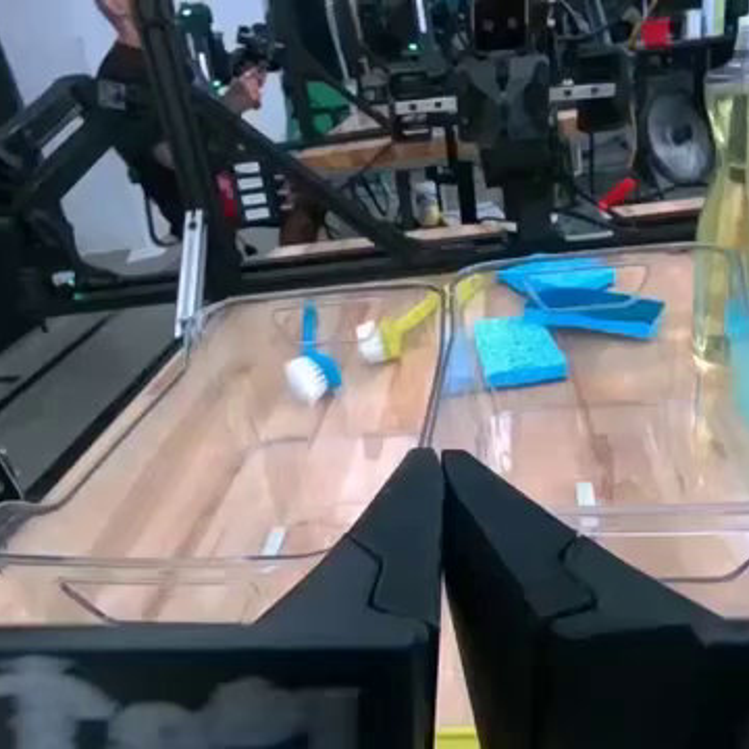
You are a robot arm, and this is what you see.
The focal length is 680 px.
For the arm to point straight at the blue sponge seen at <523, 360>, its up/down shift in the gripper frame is 11.8 cm down.
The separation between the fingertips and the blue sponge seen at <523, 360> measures 42.3 cm.
